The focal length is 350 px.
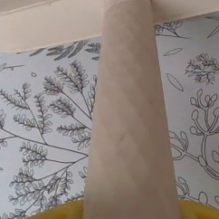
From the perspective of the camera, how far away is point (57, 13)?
0.494ft

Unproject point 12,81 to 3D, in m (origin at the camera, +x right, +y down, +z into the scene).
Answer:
(-0.062, -0.018, 0.229)

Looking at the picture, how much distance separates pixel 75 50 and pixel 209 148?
0.101 m

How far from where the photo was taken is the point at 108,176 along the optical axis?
0.083 metres

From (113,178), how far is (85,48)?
0.486 ft

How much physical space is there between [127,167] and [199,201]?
0.102 metres

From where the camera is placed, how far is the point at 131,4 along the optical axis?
5.16 inches

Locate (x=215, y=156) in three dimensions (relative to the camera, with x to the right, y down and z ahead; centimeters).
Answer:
(5.3, 2.4, 17.5)

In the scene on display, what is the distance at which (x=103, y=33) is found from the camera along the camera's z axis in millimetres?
127

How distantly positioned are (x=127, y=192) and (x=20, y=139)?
0.480 ft

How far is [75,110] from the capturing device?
208 mm

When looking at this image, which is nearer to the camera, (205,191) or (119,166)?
(119,166)

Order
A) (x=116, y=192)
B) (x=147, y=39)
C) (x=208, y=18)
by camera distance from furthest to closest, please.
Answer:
1. (x=208, y=18)
2. (x=147, y=39)
3. (x=116, y=192)

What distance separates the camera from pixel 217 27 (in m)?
0.195

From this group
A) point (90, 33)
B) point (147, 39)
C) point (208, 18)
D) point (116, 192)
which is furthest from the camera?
point (208, 18)

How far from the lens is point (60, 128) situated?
0.682ft

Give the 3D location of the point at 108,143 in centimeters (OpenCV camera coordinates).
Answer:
(0.0, 0.8, 8.9)

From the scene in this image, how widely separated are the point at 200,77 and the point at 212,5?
5.2 centimetres

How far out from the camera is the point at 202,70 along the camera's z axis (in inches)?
7.52

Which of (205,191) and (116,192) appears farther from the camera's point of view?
(205,191)

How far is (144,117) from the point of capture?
0.092 meters

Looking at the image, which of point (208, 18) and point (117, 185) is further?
point (208, 18)

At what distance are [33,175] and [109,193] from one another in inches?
5.22
